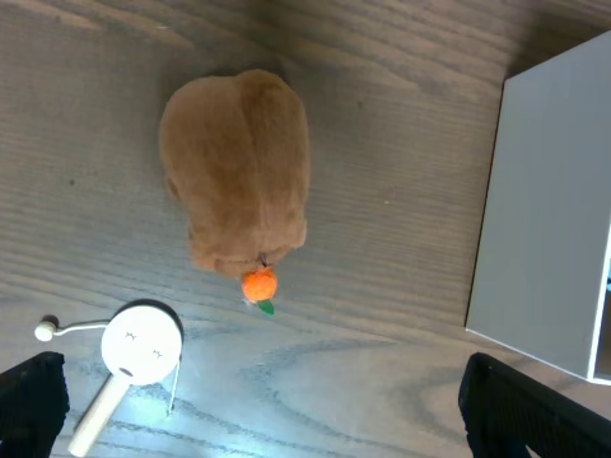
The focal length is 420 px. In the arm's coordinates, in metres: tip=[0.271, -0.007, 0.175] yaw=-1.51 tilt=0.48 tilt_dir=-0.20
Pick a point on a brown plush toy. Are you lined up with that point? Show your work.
Brown plush toy: at (233, 131)
Spot straight below the gripper: (219, 282)
Offset right in the picture ≈ 0.002 m
Offset up in the picture ≈ 0.082 m
Picture right, in the arm's axes = (cos(yaw), sin(yaw)) = (cos(-1.51), sin(-1.51)) = (0.061, -0.998)
Picture up, in the arm's axes = (-sin(yaw), cos(yaw)) = (0.998, 0.061)
Move = offset right × picture right + offset up × picture up = 0.002 × (0.061, -0.998) + 0.082 × (0.998, 0.061) = (0.082, 0.003) m
New position = tip + move = (0.271, -0.007) + (0.082, 0.003) = (0.353, -0.004) m
Length of the move = √(0.082² + 0.003²) = 0.082 m
Lined up (within 0.02 m)? 0.082 ≥ 0.02, so no
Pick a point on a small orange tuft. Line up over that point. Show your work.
Small orange tuft: at (261, 279)
Spot straight below the gripper: (219, 282)
Offset right in the picture ≈ 0.022 m
Offset up in the picture ≈ 0.008 m
Picture right, in the arm's axes = (cos(yaw), sin(yaw)) = (cos(-1.51), sin(-1.51)) = (0.061, -0.998)
Picture up, in the arm's axes = (-sin(yaw), cos(yaw)) = (0.998, 0.061)
Move = offset right × picture right + offset up × picture up = 0.022 × (0.061, -0.998) + 0.008 × (0.998, 0.061) = (0.009, -0.021) m
New position = tip + move = (0.271, -0.007) + (0.009, -0.021) = (0.280, -0.028) m
Length of the move = √(0.009² + (-0.021)²) = 0.023 m
Lined up already (within 0.02 m)? 0.023 ≥ 0.02, so no
